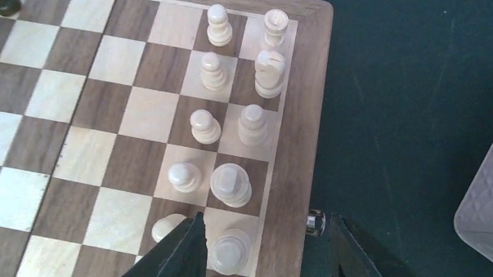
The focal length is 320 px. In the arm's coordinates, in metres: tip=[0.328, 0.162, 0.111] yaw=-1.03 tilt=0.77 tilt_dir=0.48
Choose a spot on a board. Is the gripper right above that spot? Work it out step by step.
Board: at (95, 195)
Spot straight below the gripper: (258, 230)
Gap right in the picture ≈ -0.089 m
Gap up in the picture ≈ 0.019 m
Picture right, in the arm's axes = (cos(yaw), sin(yaw)) = (cos(-1.03), sin(-1.03)) = (0.515, -0.857)
Picture up, in the arm's axes = (-sin(yaw), cos(yaw)) = (0.857, 0.515)
Move = gap right × picture right + gap up × picture up = -0.089 × (0.515, -0.857) + 0.019 × (0.857, 0.515) = (-0.030, 0.086) m
New position = tip + move = (0.328, 0.162) + (-0.030, 0.086) = (0.298, 0.248) m
Length of the move = √((-0.030)² + 0.086²) = 0.091 m
Lined up (within 0.02 m)? 0.091 ≥ 0.02, so no
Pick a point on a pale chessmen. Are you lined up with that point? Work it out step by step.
Pale chessmen: at (218, 29)
Spot straight below the gripper: (258, 230)
Gap right in the picture ≈ -0.024 m
Gap up in the picture ≈ 0.114 m
Picture right, in the arm's axes = (cos(yaw), sin(yaw)) = (cos(-1.03), sin(-1.03)) = (0.515, -0.857)
Picture up, in the arm's axes = (-sin(yaw), cos(yaw)) = (0.857, 0.515)
Move = gap right × picture right + gap up × picture up = -0.024 × (0.515, -0.857) + 0.114 × (0.857, 0.515) = (0.085, 0.079) m
New position = tip + move = (0.328, 0.162) + (0.085, 0.079) = (0.413, 0.241) m
Length of the move = √(0.085² + 0.079²) = 0.116 m
Lined up (within 0.02 m)? 0.116 ≥ 0.02, so no
